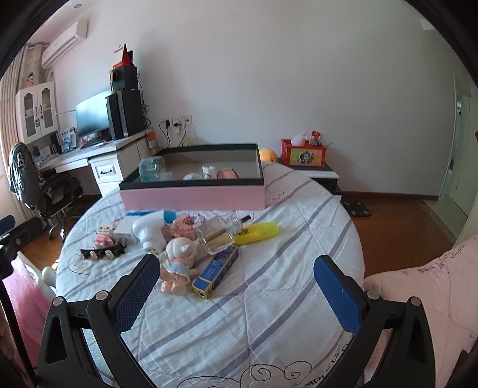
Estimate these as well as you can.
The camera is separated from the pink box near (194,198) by 316 millimeters.
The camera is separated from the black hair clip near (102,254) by 222 millimeters.
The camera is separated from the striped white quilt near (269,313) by 158 millimeters.
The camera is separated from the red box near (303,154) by 1277 millimeters.
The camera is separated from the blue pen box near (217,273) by 195 millimeters.
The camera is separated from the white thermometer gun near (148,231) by 225 millimeters.
